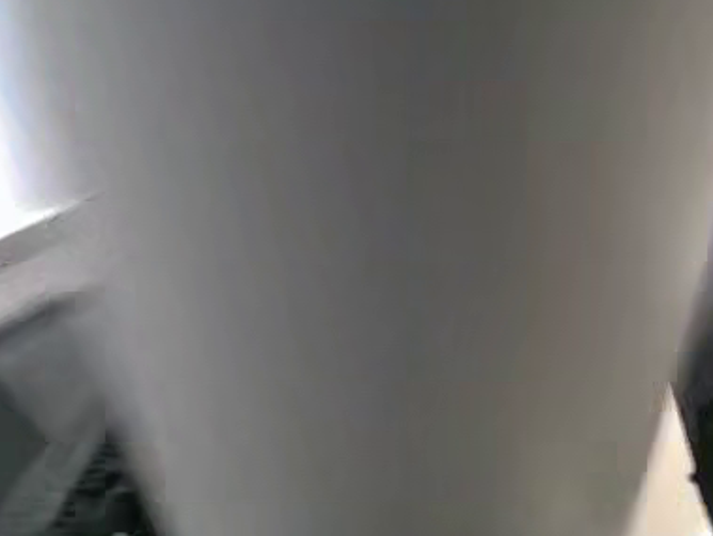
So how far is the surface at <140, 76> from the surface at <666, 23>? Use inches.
The distance is about 1.2 inches.
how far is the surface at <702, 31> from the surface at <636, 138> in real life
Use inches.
That's roughly 0.3 inches.
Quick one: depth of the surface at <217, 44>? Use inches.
Roughly 1.7 inches from the viewpoint.
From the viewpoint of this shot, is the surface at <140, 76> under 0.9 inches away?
no
